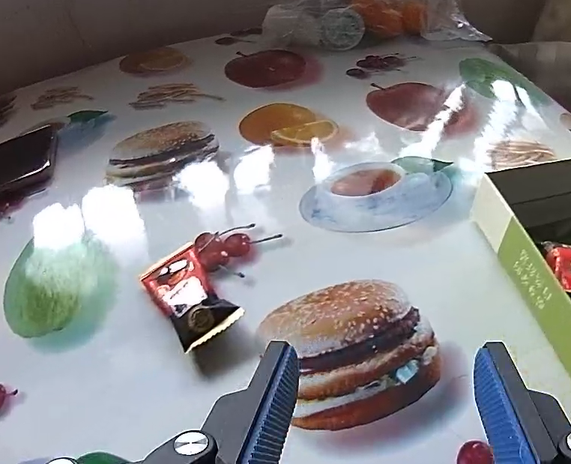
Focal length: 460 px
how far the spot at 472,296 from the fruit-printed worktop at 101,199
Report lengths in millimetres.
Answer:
263 mm
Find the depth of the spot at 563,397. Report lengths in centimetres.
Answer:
19.7 cm
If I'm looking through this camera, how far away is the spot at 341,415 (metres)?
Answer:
0.208 m
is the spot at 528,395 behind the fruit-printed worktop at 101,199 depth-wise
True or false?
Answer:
False
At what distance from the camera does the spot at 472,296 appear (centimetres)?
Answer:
24.7 cm
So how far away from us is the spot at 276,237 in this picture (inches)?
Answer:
11.4 in
